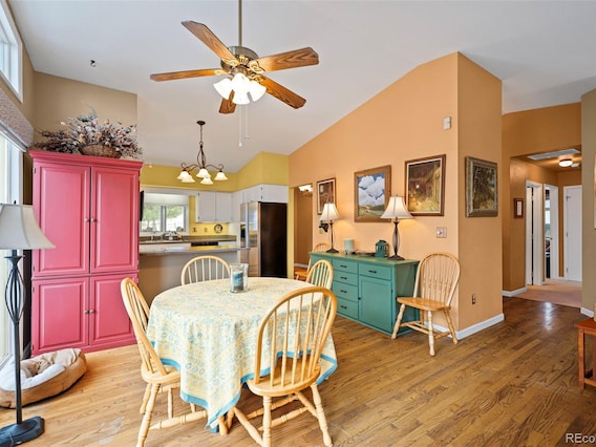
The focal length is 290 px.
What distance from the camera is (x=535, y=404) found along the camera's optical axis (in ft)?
6.68

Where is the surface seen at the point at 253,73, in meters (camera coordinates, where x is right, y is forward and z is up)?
(-0.32, 2.09, 1.06)

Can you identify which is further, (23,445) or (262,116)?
(262,116)

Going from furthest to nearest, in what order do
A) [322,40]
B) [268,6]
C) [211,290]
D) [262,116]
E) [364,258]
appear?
[262,116] → [364,258] → [322,40] → [268,6] → [211,290]

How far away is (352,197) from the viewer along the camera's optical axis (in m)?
4.66

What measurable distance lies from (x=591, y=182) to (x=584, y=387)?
9.63ft

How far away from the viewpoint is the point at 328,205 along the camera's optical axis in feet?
15.2

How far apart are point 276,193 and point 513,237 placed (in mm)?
4363

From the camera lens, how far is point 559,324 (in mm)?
3604

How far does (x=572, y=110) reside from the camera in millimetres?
4282

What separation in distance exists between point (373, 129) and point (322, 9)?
1865 mm

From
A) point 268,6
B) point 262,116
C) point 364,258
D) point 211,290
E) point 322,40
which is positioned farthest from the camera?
point 262,116

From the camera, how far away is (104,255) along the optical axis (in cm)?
295

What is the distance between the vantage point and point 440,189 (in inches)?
132

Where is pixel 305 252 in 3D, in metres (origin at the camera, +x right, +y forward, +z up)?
(0.21, 7.85, -0.77)

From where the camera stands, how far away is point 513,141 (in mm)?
4813

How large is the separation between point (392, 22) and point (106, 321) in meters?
4.07

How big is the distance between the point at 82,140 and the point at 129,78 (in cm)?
104

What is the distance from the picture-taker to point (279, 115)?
184 inches

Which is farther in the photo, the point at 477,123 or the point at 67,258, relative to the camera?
the point at 477,123

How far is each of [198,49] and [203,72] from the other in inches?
49.3

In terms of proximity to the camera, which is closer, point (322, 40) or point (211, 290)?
point (211, 290)

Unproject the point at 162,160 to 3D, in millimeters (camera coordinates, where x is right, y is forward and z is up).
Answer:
(-2850, 6176, 1330)
